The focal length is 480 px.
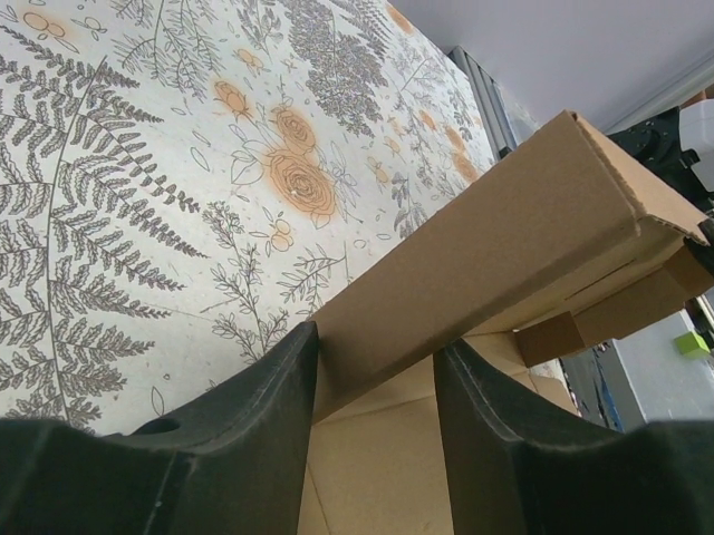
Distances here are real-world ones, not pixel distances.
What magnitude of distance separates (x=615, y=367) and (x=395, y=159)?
0.274 m

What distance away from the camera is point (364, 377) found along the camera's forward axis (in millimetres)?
136

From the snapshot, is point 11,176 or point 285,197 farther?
point 285,197

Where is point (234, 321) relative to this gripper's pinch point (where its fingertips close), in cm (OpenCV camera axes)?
(-5.2, 0.0, 3.2)

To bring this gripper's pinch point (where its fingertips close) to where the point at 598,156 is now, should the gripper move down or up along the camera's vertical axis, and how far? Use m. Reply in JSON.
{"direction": "up", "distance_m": 0.043}

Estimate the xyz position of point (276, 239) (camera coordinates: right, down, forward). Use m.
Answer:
(-0.036, -0.013, 0.219)

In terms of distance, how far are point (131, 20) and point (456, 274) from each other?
0.684 ft

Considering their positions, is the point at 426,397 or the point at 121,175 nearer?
the point at 121,175

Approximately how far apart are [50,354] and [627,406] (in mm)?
413

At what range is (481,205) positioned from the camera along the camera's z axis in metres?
0.114

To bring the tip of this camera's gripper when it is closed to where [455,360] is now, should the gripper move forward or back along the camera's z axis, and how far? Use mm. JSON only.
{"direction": "back", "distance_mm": 40}

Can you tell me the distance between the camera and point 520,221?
10.5 centimetres

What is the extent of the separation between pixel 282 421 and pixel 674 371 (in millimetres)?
618

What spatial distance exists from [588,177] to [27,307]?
14.9 centimetres

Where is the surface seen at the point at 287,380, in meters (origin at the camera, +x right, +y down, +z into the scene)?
(-0.014, 0.023, 0.098)

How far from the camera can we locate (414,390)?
22.6cm

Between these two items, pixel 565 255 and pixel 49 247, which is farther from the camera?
pixel 49 247

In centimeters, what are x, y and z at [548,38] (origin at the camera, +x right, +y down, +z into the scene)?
(26.5, -31.8, 64.9)

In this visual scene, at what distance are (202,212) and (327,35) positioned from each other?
24.1 centimetres

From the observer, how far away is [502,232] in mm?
108

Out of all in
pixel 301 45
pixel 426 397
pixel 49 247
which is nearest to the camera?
pixel 49 247

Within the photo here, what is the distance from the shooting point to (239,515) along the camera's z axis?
0.066m

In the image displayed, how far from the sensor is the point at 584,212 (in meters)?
0.095

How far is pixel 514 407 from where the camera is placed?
82 mm

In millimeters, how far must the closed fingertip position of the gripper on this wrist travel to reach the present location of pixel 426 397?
97

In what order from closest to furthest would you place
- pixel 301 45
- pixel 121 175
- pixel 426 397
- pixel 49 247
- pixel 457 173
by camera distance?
pixel 49 247, pixel 121 175, pixel 426 397, pixel 301 45, pixel 457 173

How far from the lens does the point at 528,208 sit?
4.12 inches
